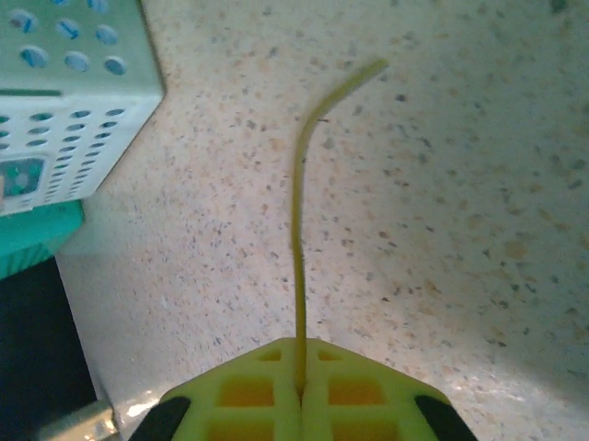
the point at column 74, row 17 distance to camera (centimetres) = 15.5
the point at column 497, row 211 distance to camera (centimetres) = 8.0
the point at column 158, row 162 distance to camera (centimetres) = 20.9
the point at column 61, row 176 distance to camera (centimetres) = 23.7
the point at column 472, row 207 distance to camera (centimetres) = 8.4
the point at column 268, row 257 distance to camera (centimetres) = 14.9
